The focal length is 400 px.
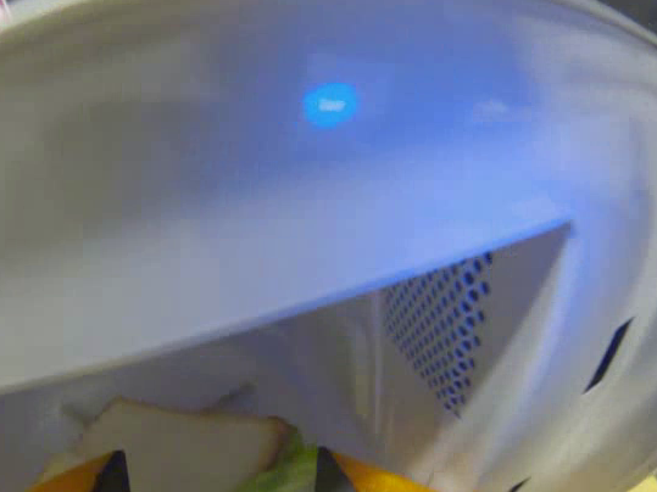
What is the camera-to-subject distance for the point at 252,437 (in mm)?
164

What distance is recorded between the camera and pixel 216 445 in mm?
161

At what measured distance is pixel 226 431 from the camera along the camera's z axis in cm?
16.9

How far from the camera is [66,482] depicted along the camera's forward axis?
0.084 metres

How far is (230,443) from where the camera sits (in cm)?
16.1

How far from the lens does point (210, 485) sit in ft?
0.451

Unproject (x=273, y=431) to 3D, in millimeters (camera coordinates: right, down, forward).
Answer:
(-22, 101, 167)

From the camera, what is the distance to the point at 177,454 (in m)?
0.155

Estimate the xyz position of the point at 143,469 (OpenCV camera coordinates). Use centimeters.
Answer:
(-8.5, 12.4, 14.5)

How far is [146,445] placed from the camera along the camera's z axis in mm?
161

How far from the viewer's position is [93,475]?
0.308 ft

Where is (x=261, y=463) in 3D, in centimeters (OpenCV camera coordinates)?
(-2.5, 11.1, 14.8)
